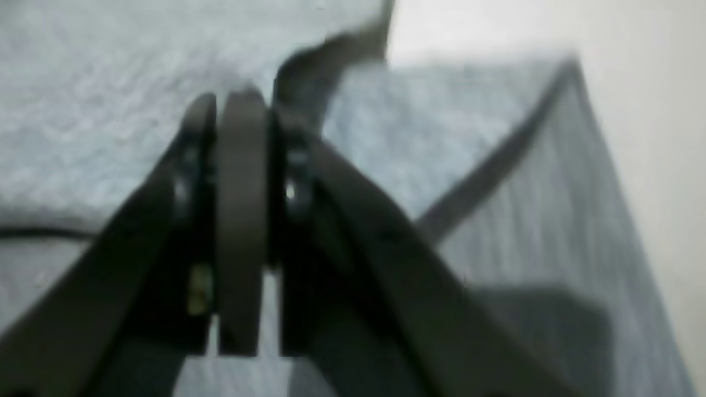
What's the depth to the surface at x=469, y=226? Use cm.
Around 16.6 cm.

What distance separates the surface at x=562, y=309 from the surface at x=681, y=176? Use cm.
Around 5.0 cm.

What is the direct line distance between the surface at x=476, y=247 and the surface at x=682, y=342? Use cm.
Around 6.0 cm.

Let me know the depth of the surface at x=678, y=233. Use cm.
Around 17.6 cm.

